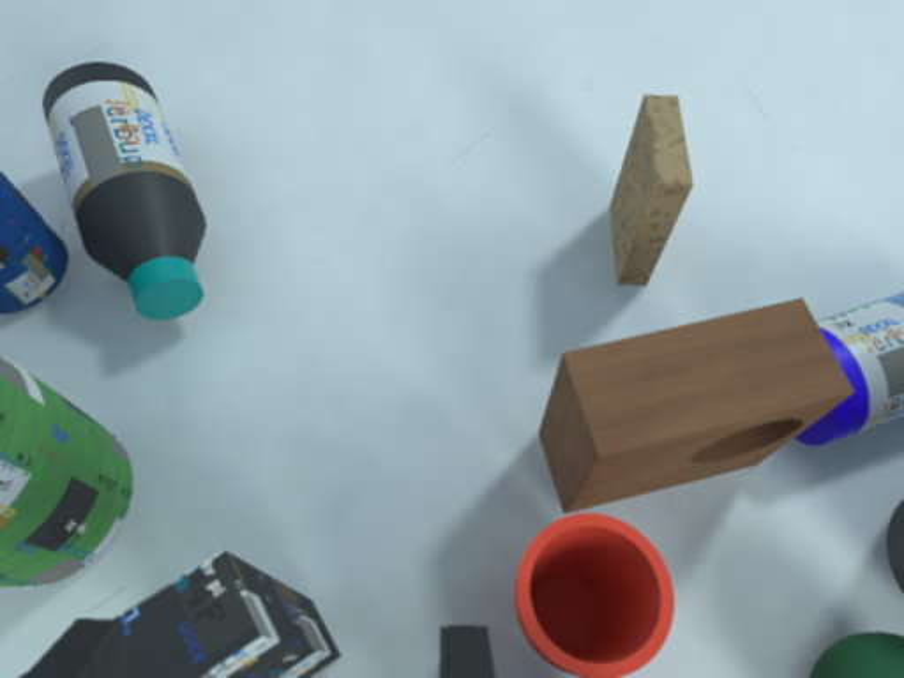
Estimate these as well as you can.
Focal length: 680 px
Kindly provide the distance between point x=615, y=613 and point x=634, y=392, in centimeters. ~9.0 cm
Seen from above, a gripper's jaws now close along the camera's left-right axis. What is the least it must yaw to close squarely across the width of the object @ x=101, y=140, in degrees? ~25°
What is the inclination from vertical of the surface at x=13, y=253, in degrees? ~0°
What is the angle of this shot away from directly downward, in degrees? ~27°
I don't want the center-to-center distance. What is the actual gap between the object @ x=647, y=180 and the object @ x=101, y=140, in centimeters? ~19.9 cm
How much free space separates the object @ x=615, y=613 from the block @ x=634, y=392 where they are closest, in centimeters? ~1.5 cm
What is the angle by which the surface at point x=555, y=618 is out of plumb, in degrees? ~90°
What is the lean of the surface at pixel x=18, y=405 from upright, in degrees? ~0°
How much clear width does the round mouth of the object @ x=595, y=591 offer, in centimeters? ~4.1 cm
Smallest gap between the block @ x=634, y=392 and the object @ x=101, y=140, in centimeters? ~16.6 cm
